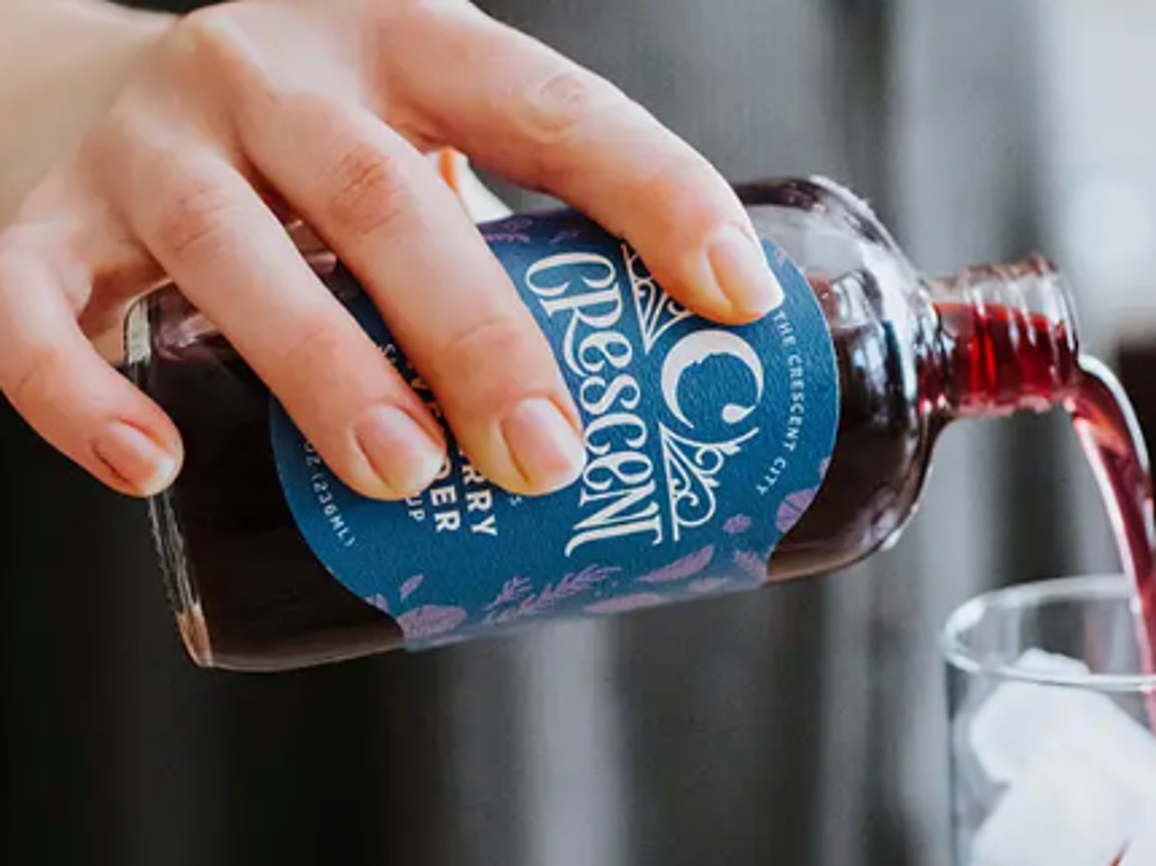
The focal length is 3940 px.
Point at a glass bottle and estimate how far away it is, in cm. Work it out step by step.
Position in the image: (651, 423)
Edges: (159, 552), (1071, 326)
Apparent span = √((1071 − 159)² + (552 − 326)²) = 940 px
Physical span ≈ 13.8 cm
Depth = focal length × physical span ÷ apparent span = 3940 × 13.8 ÷ 940 = 57.8 cm
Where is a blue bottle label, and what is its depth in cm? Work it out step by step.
Position in the image: (643, 471)
Edges: (326, 568), (832, 353)
Apparent span = √((832 − 326)² + (568 − 353)²) = 550 px
Physical span ≈ 8.0 cm
Depth = focal length × physical span ÷ apparent span = 3940 × 8.0 ÷ 550 = 57.3 cm
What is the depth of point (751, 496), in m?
0.579
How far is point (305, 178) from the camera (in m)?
0.584
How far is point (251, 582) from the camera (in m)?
0.578
